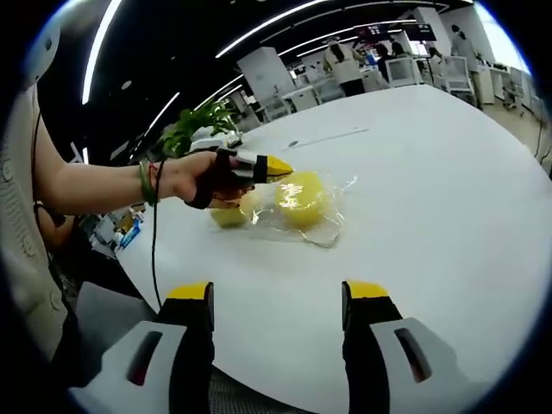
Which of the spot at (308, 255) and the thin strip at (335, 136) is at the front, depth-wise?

The spot at (308, 255)

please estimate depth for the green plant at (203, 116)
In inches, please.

28.6 inches

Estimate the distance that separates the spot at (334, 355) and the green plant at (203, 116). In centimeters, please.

90.4 centimeters

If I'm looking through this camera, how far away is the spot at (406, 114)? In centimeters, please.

40.7 centimeters

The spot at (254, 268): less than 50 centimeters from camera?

Yep

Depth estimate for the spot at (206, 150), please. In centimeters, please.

28.9 centimeters

